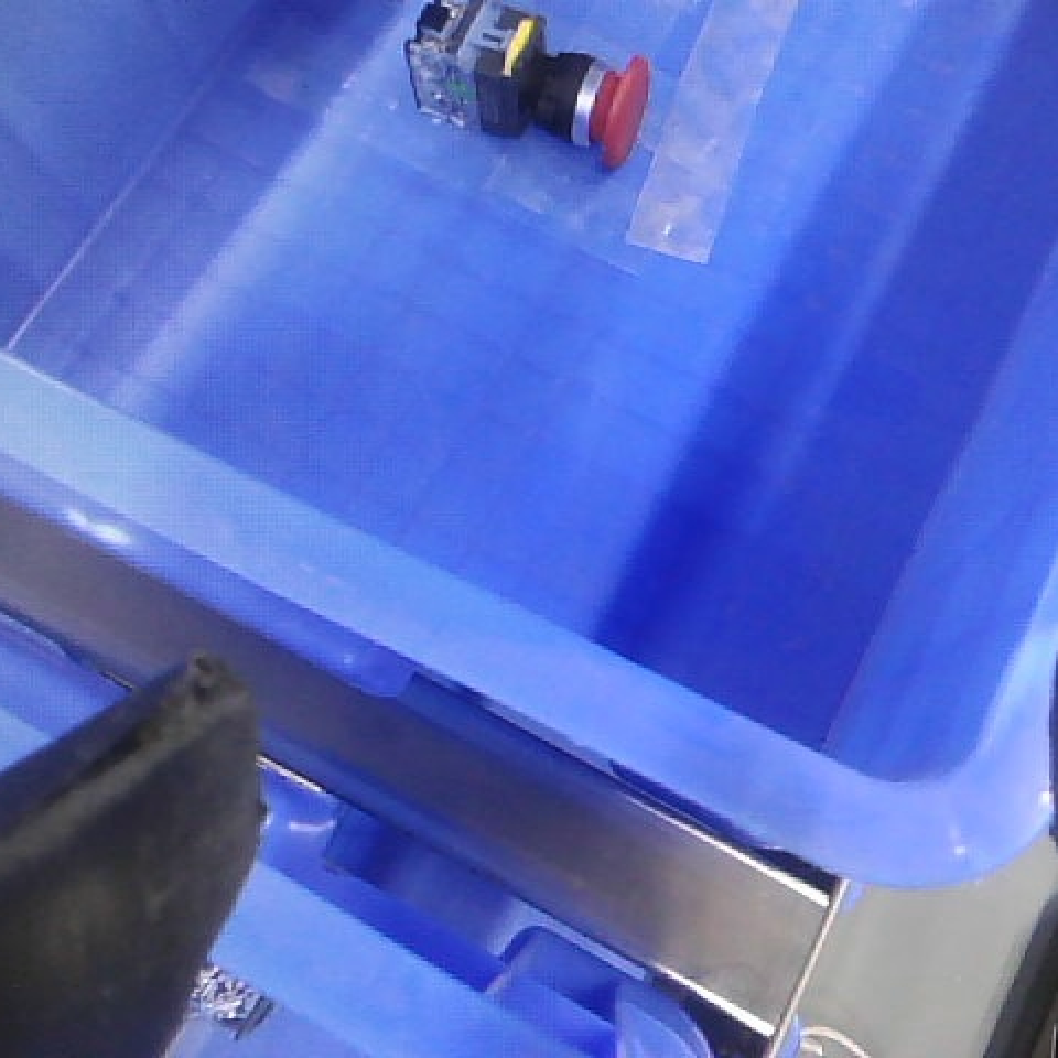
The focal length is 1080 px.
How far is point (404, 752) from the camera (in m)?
0.319
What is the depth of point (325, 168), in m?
0.400
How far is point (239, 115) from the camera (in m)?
0.404
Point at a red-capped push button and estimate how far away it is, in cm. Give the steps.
Pixel: (616, 120)
Endpoints: (604, 161), (633, 58)
Size in pixels = sqrt((633 - 604)^2 + (161 - 58)^2) = 107 px
Actual size: about 3.6 cm
Distance = focal length * actual size / size in pixels = 1080 * 3.6 / 107 = 36.3 cm
